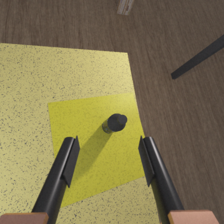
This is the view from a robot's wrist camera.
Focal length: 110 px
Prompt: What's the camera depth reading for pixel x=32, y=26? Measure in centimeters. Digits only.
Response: 151.1

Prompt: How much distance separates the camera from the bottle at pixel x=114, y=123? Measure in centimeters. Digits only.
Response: 37.6

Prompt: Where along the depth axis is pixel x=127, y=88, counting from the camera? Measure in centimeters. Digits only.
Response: 60.6

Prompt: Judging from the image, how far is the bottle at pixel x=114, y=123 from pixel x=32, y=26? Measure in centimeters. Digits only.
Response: 194.6

